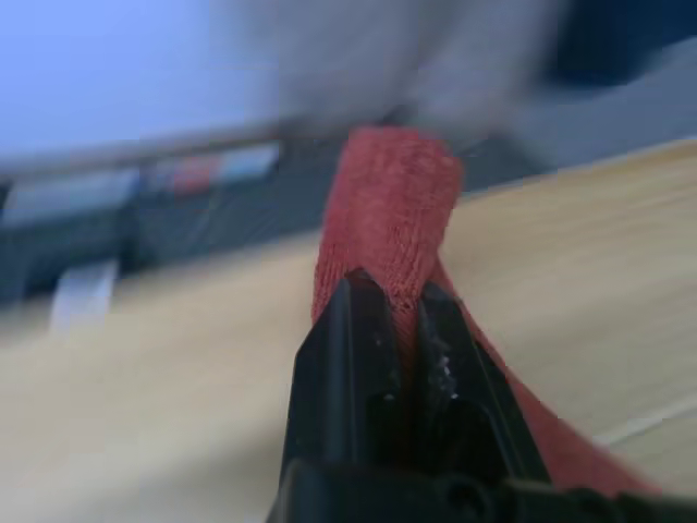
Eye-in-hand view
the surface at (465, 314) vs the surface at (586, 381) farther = The surface at (586, 381)
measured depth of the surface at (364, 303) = 3.1 in
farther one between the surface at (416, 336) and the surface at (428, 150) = The surface at (428, 150)
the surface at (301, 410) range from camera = 2.5 in
